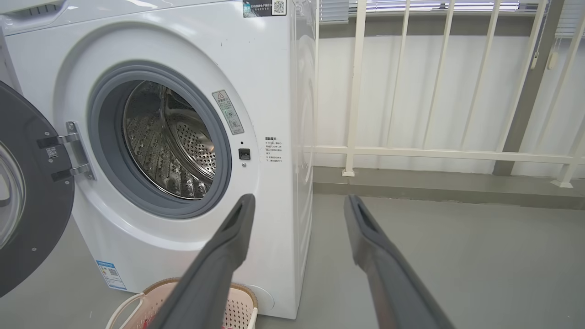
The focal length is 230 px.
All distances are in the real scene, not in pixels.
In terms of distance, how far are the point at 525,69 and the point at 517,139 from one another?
0.39m

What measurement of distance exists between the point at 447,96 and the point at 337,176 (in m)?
0.74

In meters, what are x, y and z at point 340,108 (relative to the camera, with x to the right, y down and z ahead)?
(0.296, -0.445, 1.335)

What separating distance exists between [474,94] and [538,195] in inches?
24.22

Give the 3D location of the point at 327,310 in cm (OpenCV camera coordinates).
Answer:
(10.4, 36.8, 64.1)

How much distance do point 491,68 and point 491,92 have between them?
12.8cm

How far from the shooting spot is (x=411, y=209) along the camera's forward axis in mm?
1147

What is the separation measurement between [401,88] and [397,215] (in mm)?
718

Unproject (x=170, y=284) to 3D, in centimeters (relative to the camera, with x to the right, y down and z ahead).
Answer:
(-31.0, 26.2, 57.3)

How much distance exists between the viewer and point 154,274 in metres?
0.62

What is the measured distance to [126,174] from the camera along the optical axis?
56.0 centimetres

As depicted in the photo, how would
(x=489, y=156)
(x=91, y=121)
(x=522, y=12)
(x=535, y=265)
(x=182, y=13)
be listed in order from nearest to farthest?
(x=182, y=13) < (x=91, y=121) < (x=535, y=265) < (x=522, y=12) < (x=489, y=156)

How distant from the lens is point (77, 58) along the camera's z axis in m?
0.43

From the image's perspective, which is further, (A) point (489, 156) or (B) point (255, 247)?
(A) point (489, 156)

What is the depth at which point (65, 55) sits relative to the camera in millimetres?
415

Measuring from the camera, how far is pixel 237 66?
0.37 meters

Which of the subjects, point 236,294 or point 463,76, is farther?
point 463,76

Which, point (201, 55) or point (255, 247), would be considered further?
point (255, 247)

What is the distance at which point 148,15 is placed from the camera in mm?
361

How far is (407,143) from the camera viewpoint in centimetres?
135.1

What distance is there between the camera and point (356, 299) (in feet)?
2.22

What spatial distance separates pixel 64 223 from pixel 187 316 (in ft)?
2.15

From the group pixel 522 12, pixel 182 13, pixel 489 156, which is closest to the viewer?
pixel 182 13
